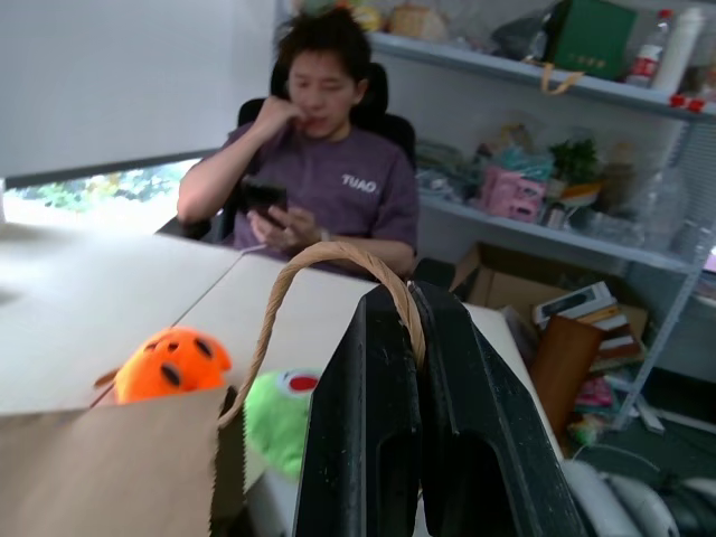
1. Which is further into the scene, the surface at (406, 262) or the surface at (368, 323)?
surface at (406, 262)
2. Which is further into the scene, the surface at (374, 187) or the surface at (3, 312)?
surface at (374, 187)
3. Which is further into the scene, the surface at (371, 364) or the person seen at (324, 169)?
person seen at (324, 169)
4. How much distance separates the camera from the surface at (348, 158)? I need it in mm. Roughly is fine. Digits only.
1017
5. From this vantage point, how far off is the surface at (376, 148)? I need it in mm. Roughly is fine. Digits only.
1037
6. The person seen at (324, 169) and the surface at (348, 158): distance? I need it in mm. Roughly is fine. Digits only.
61
